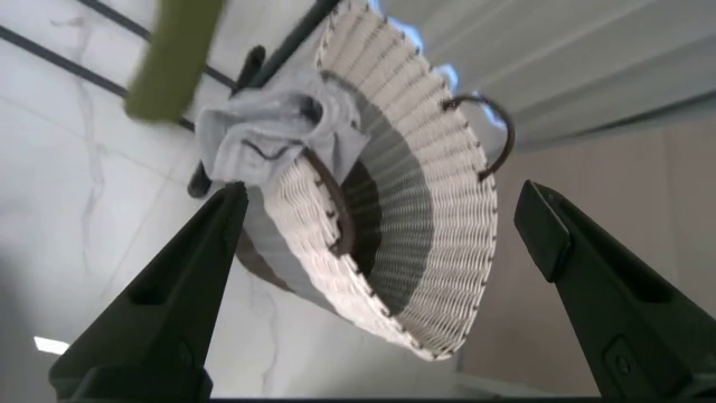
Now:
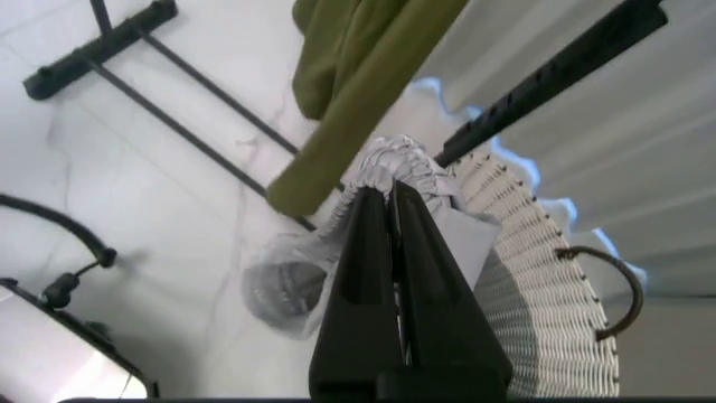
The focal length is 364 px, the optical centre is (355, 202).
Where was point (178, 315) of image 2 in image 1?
[40, 247]
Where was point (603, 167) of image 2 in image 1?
[478, 26]
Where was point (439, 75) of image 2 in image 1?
out of view
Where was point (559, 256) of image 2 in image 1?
[444, 108]
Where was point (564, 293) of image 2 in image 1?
[450, 145]
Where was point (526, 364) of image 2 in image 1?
[422, 218]
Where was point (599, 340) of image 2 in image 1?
[481, 180]
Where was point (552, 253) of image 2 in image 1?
[437, 107]
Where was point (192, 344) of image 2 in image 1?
[71, 274]
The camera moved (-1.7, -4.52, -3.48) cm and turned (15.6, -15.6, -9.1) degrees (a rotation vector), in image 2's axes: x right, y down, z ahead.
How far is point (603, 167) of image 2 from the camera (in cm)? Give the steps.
In image 1: (478, 26)
Lens distortion: small
Without the rotation = (478, 26) rotated by (-15.6, 15.6, 9.1) degrees = (607, 150)
Shift in y = 150 − 167 = -17 px
Pixels from centre = 150 − 202 = -52 px
Depth = (focal length × move down − pixels from centre × move ahead) ÷ shift = (364 × (-4.52) − (-52) × (-3.48)) ÷ (-17) = (-1645.28 − 180.96) ÷ (-17) = -1826.24 ÷ (-17) = 107.4 cm
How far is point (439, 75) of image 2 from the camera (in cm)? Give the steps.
In image 1: out of view, so can't triangulate
Depth ≈ 118.4 cm
